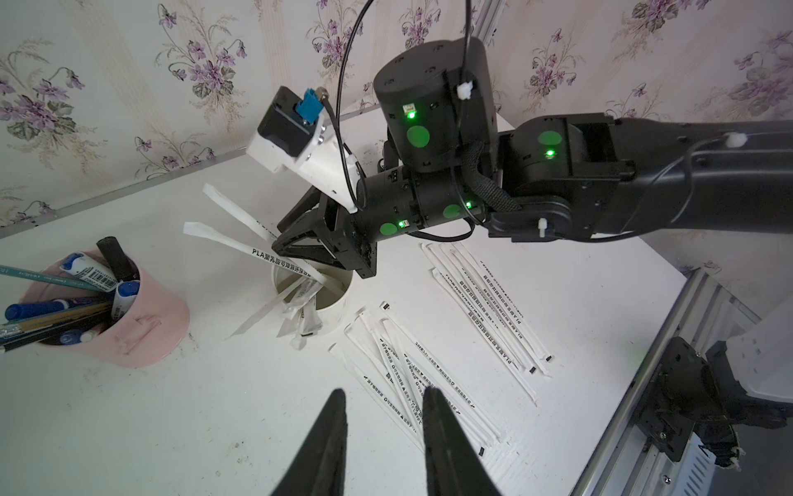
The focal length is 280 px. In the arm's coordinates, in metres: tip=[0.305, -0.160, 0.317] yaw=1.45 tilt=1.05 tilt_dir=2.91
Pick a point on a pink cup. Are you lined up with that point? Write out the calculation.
Pink cup: at (141, 318)
Spot straight below the gripper: (345, 425)
Error right in the image ≈ -0.217 m
Error up in the image ≈ 0.083 m
Image right, in the arm's axes = (cos(yaw), sin(yaw)) = (cos(1.45), sin(1.45)) = (0.121, 0.993)
Image up, in the arm's axes = (-sin(yaw), cos(yaw)) = (-0.993, 0.121)
Move = error right × image right + error up × image up = -0.217 × (0.121, 0.993) + 0.083 × (-0.993, 0.121) = (-0.109, -0.205) m
Goal = tip + move = (0.305, -0.160) + (-0.109, -0.205) = (0.196, -0.365) m
Length of the move = √((-0.109)² + (-0.205)²) = 0.232 m
Lined up (within 0.02 m)? 0.232 ≥ 0.02, so no
